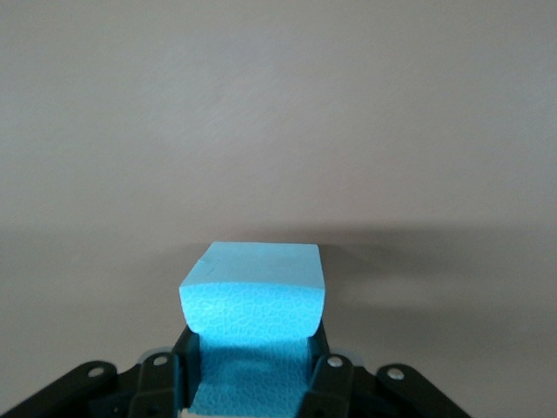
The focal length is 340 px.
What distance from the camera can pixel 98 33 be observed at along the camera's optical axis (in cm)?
22.0

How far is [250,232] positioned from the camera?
22.6 cm

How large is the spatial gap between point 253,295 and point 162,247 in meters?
0.122

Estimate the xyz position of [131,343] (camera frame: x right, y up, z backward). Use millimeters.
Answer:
(-108, -96, -242)

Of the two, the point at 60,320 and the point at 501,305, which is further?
the point at 60,320

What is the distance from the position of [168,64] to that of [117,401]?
7.63 inches

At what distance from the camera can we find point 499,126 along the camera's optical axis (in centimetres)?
20.2

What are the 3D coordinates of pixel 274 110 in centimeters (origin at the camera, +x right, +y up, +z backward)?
(-0.4, 6.4, -21.6)

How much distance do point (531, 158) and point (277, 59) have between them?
0.166 m

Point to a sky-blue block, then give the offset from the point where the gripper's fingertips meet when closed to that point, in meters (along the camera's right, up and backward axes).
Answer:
[252,292], offset (0.000, 0.027, 0.030)

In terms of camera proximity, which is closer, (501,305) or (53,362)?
(501,305)

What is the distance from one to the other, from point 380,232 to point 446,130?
7.5 centimetres

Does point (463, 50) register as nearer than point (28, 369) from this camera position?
Yes

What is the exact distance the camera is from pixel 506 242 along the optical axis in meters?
0.208

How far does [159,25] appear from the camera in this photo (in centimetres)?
21.6

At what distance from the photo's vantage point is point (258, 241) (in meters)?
0.226

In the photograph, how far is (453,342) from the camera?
0.218 m

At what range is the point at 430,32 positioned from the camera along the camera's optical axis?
20.2 centimetres
